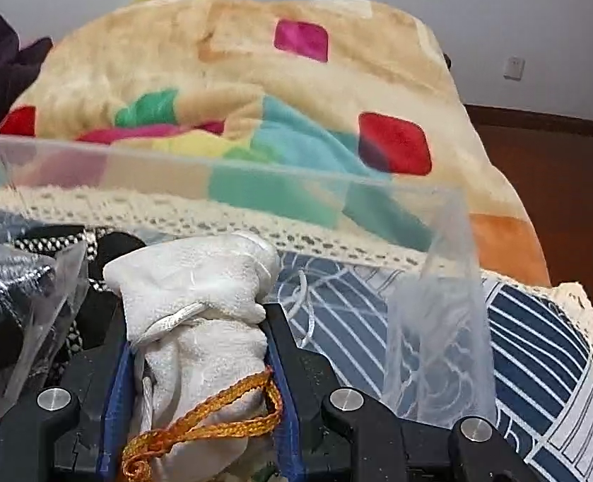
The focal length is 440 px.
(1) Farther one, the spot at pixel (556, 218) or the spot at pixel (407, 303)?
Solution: The spot at pixel (556, 218)
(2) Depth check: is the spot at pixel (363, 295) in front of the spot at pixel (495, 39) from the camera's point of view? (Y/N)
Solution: Y
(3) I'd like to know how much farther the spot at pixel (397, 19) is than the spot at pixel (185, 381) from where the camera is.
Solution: 0.593 m
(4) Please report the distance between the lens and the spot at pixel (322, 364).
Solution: 0.099 m
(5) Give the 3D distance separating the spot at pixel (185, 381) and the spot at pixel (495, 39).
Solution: 1.696 m
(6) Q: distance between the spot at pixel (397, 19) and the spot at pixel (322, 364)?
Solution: 0.735 m
